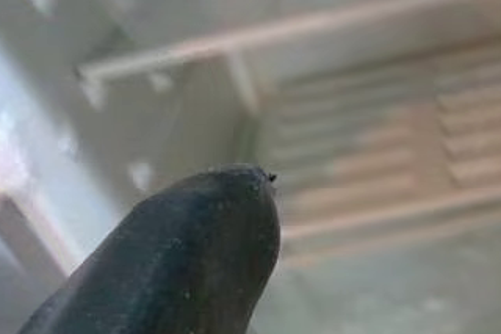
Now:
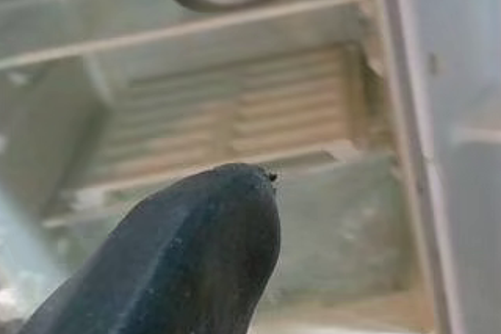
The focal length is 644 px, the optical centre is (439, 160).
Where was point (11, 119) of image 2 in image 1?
[153, 140]
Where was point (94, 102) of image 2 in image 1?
[238, 111]
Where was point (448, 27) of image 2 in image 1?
out of view
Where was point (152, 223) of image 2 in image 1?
on the gripper
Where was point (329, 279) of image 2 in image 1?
out of view
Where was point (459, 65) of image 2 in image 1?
out of view
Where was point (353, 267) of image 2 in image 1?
out of view
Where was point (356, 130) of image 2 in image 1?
out of view
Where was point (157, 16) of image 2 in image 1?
out of view
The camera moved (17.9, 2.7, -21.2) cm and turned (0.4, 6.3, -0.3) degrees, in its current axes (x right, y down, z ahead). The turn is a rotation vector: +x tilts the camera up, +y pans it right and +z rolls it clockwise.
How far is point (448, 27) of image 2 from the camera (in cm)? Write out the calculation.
In image 1: out of view, so can't triangulate
Depth by eye ≈ 40.5 cm
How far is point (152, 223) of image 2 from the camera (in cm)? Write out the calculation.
In image 1: it moves with the camera, so can't triangulate
Depth by eye ≈ 7.3 cm
